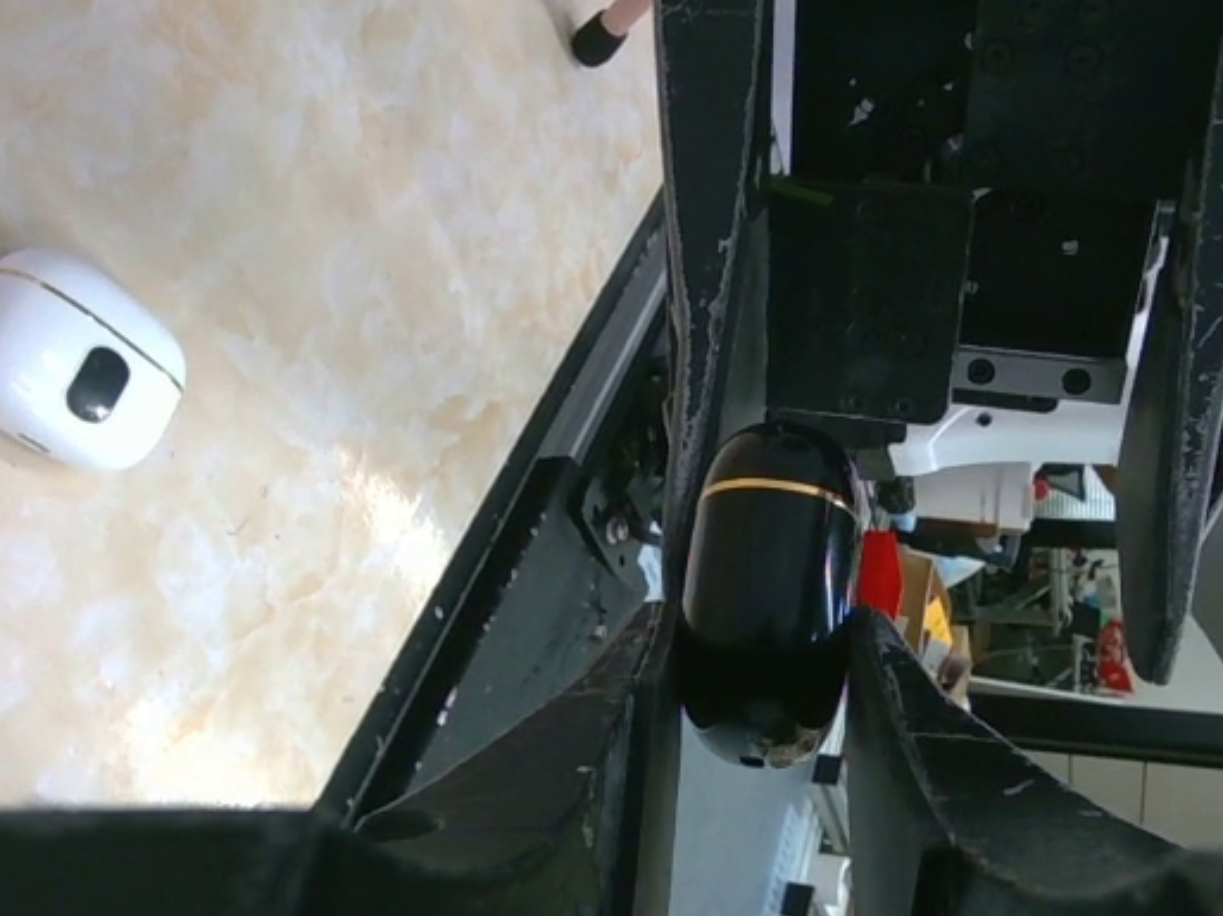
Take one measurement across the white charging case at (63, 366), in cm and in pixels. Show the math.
True span ≈ 4.3 cm
Opposite edges: (17, 437), (117, 287)
Apparent span = √((117 - 17)² + (437 - 287)²) = 180 px
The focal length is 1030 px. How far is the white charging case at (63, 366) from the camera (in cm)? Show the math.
Depth = focal length × true span / apparent span = 1030 × 4.3 / 180 = 24.6 cm
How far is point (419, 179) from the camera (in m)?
0.40
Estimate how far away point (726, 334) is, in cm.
17.1
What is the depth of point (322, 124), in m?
0.35
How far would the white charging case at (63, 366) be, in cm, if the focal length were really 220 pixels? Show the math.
Depth = focal length × true span / apparent span = 220 × 4.3 / 180 = 5.3 cm
